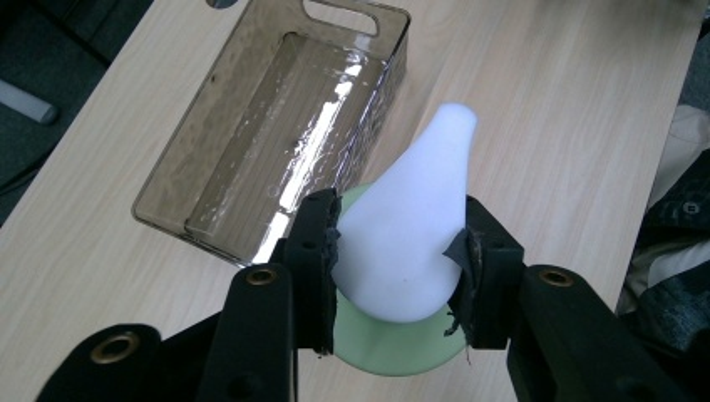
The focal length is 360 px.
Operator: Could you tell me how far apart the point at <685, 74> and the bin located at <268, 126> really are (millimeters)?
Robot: 426
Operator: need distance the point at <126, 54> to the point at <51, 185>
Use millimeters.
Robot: 179
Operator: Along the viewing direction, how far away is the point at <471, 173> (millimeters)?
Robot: 355
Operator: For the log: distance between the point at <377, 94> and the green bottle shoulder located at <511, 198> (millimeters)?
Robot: No green bottle shoulder visible.
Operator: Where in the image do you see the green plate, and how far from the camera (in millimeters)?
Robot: <394, 344>, 139 millimetres
